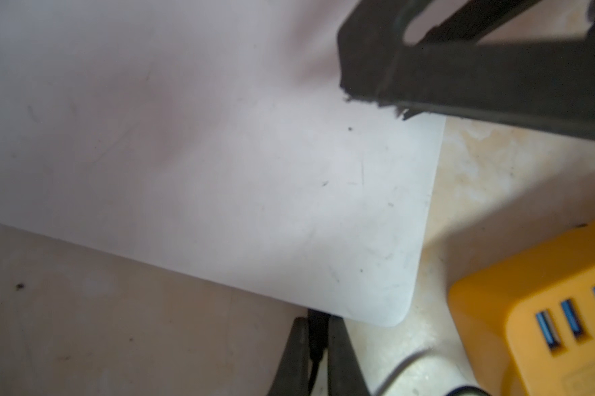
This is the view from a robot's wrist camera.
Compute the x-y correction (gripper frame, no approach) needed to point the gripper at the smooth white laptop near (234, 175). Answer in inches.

Shift 1.3 inches to the left and 2.2 inches up.

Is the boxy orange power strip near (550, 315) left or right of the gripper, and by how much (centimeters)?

I'd say 7.8 centimeters to the right.

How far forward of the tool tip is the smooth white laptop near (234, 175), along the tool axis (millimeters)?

23 millimeters or so.

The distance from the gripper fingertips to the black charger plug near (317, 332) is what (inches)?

I'd put it at 0.1 inches.

